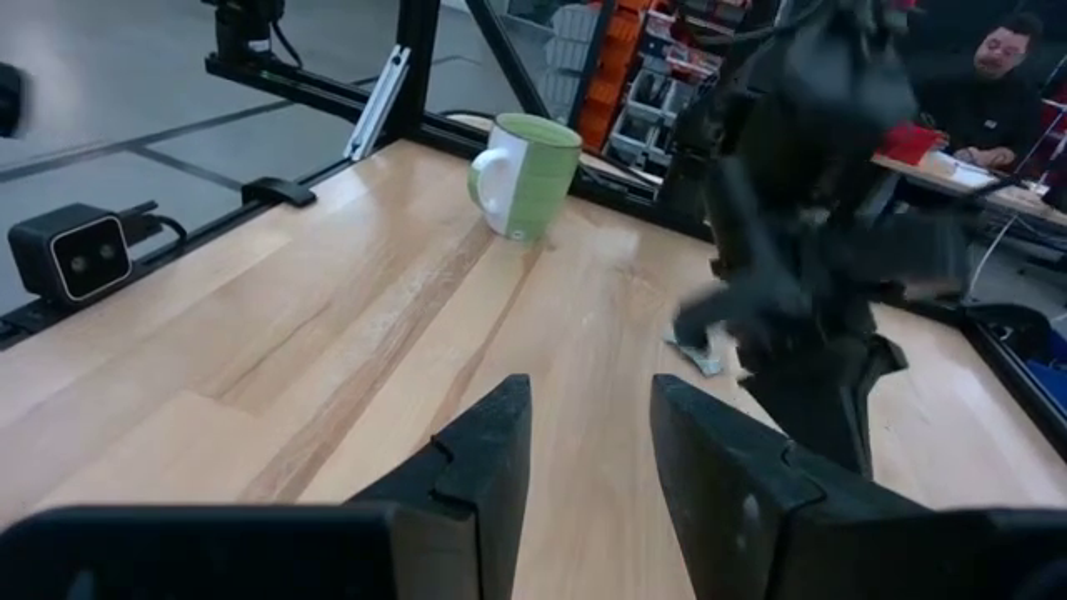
[request] The green mug at (520, 175) — depth? In centimeters, please.
[reply] ~48 centimeters
[request] how wide would u say the green mug at (520, 175) is
In centimeters, please.
[reply] ~9 centimeters
